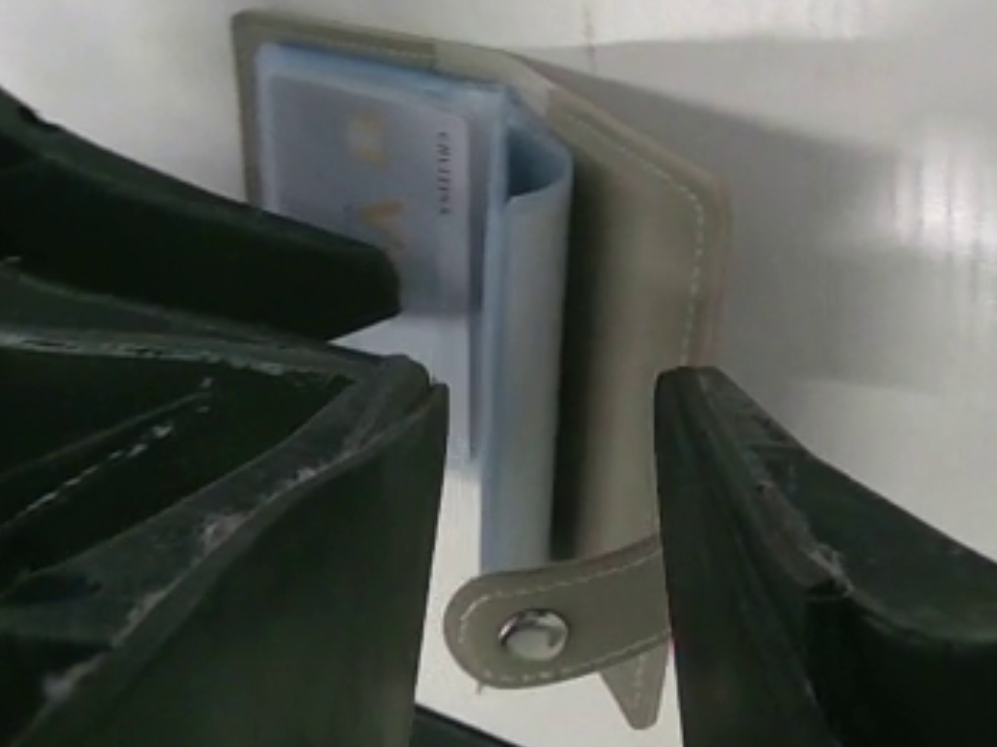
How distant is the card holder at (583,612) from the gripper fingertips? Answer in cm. Approximately 4.2cm.
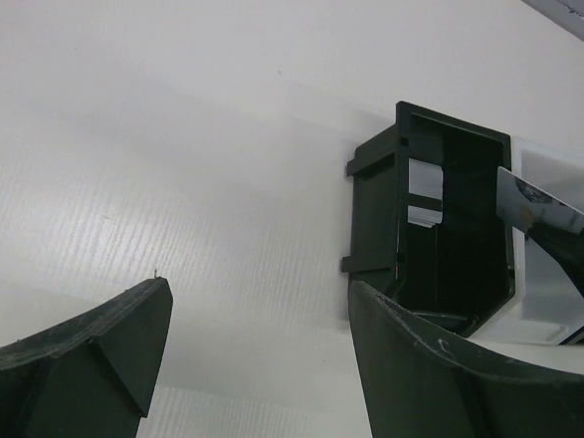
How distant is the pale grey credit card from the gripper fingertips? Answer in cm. Approximately 20.7cm.
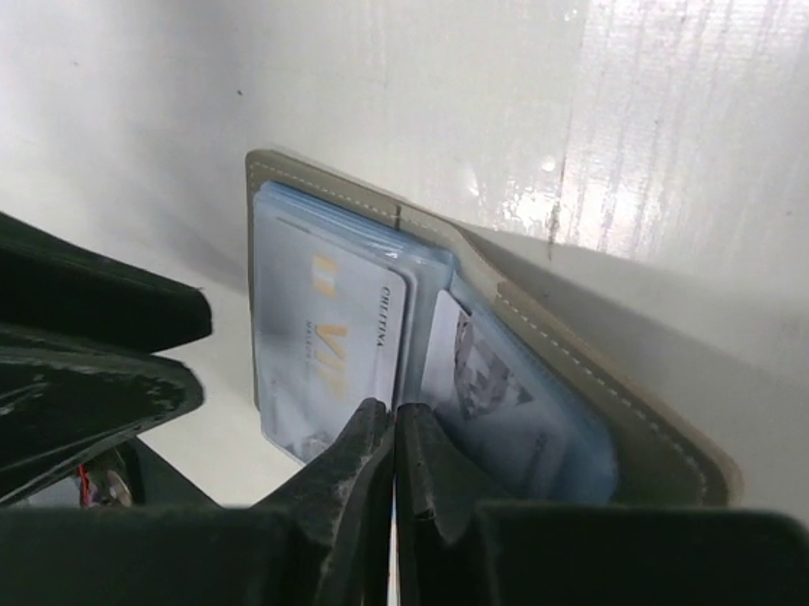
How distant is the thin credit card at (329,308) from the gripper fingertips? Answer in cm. Approximately 3.5cm.
